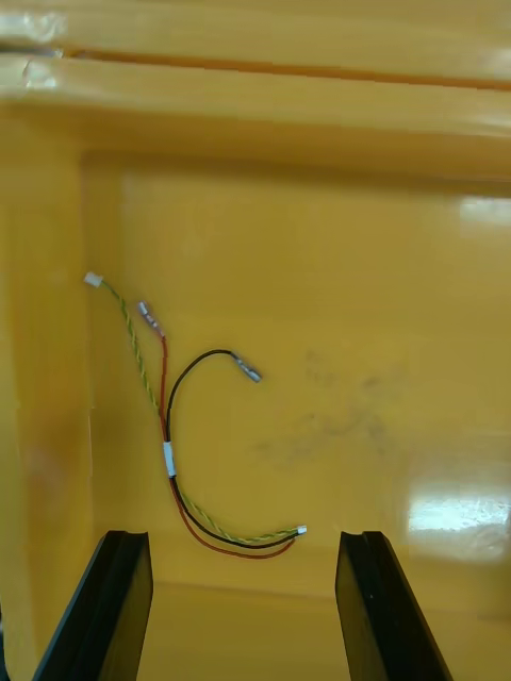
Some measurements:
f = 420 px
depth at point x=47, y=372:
19.9 centimeters
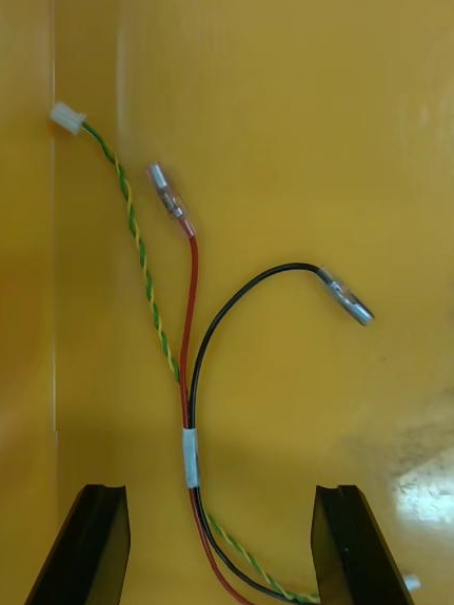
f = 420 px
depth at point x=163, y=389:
13.9 centimeters
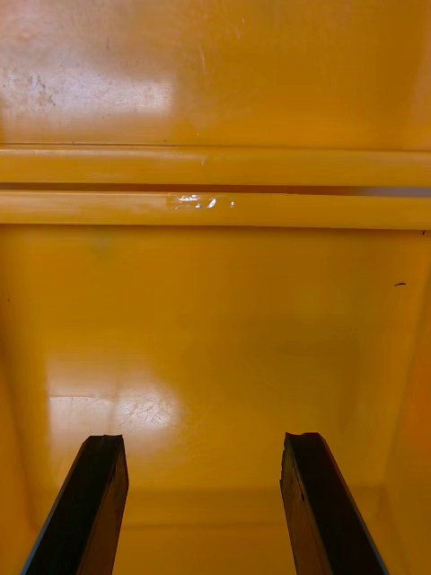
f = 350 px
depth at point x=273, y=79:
20.4 centimeters
